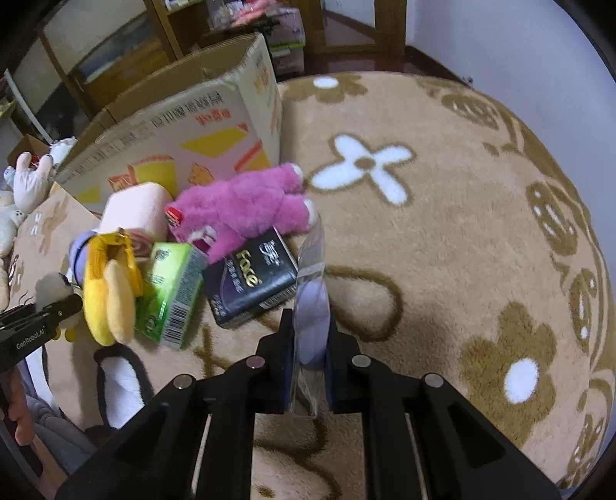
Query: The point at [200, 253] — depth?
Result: 0.162 meters.
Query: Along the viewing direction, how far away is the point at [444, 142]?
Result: 0.196 meters.
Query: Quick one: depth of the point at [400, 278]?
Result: 0.154 meters.
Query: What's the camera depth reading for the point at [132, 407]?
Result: 0.137 meters.
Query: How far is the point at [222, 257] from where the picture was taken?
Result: 0.162 meters.
